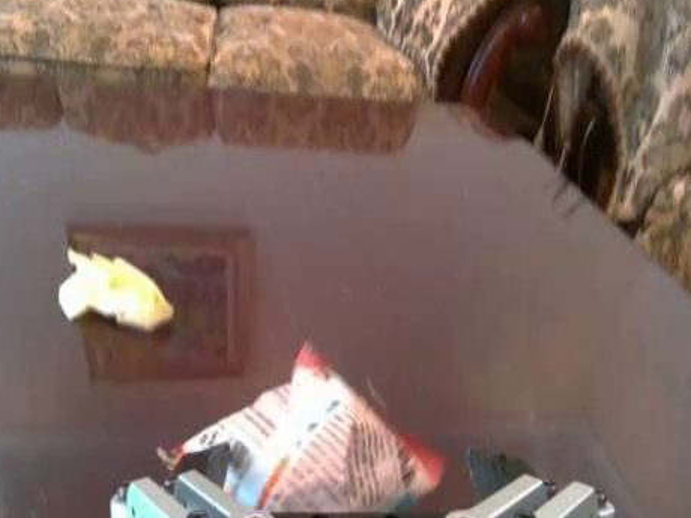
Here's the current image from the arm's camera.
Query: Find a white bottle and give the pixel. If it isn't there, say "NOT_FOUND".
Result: NOT_FOUND
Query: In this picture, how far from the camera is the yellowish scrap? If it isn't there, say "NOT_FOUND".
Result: 34.1 cm.
